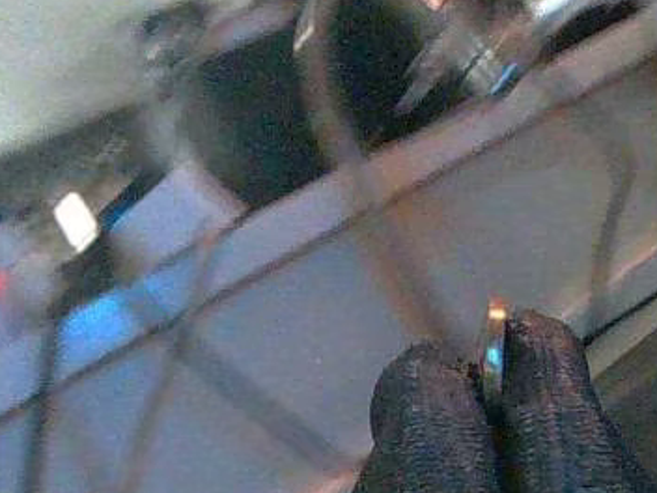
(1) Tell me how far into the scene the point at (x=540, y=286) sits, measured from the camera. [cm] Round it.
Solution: 64 centimeters
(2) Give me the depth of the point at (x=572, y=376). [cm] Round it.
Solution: 8 centimeters
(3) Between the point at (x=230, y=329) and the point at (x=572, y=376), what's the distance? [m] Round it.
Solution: 0.47 meters
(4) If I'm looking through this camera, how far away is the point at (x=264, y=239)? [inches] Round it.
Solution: 21 inches
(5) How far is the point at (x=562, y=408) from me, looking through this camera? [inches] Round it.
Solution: 3 inches
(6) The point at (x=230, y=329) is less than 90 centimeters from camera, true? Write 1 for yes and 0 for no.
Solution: 1
